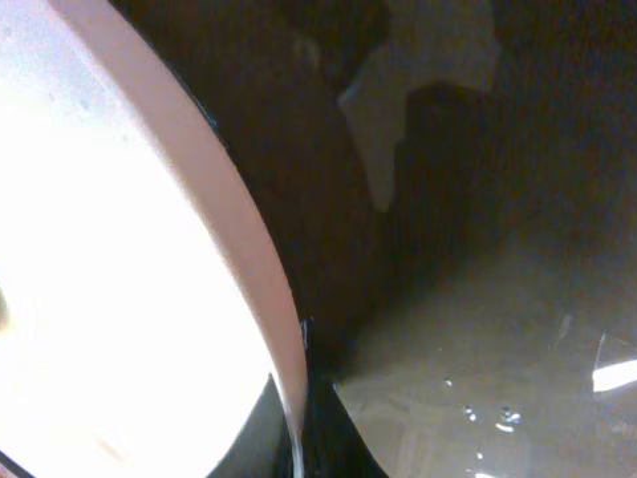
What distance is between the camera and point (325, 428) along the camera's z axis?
6.8 cm

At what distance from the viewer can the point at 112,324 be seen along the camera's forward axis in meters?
0.122

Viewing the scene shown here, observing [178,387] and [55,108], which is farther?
[178,387]

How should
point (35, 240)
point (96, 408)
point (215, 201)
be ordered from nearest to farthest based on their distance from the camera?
point (215, 201)
point (35, 240)
point (96, 408)

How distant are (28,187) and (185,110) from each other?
66 millimetres

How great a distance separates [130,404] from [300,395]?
79 mm

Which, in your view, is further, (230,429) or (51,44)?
(230,429)

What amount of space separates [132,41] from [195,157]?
0.023 m

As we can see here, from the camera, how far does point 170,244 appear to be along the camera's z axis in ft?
0.339

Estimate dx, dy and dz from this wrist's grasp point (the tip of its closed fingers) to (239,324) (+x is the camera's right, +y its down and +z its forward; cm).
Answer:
(-1.5, -1.4, 0.9)

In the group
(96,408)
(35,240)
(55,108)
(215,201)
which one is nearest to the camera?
(215,201)

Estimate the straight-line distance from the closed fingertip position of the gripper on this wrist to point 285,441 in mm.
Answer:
28

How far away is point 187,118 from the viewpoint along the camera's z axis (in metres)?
0.074

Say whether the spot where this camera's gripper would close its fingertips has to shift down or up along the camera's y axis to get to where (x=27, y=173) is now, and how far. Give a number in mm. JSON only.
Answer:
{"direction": "up", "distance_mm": 52}

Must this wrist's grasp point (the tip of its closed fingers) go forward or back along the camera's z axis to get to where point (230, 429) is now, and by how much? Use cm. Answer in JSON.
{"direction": "forward", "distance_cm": 2.6}

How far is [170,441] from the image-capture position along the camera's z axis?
0.436 ft

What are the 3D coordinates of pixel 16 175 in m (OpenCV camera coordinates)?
(-0.080, -0.017, 0.110)

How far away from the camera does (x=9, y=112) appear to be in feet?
0.333

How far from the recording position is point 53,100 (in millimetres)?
96

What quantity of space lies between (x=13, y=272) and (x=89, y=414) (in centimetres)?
5.4

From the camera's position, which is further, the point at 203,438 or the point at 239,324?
the point at 203,438

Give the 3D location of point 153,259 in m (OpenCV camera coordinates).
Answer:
(-0.042, 0.005, 0.108)

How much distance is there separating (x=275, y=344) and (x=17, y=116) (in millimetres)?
85

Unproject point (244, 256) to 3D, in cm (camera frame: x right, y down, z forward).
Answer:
(-1.3, 0.3, 7.6)

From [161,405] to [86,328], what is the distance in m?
0.032

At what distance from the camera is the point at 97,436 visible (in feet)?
0.480

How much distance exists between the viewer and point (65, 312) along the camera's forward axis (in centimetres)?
12.7
